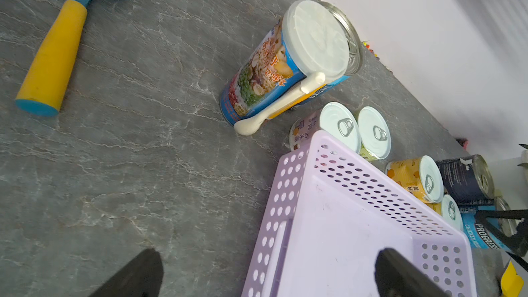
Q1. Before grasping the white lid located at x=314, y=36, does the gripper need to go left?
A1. no

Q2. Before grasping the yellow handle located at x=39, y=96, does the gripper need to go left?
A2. yes

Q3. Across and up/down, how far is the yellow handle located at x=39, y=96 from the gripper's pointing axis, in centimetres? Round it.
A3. Go 17 cm to the left and 3 cm up.

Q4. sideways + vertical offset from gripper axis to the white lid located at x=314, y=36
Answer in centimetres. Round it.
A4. In the tool frame, pointing the fingers straight at the white lid located at x=314, y=36 calls for a shift of 4 cm to the right and 7 cm up.

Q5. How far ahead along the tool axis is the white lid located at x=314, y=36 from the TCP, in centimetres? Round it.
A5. Approximately 12 cm.

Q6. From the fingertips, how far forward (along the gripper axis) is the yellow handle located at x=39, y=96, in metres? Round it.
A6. It's 0.10 m.

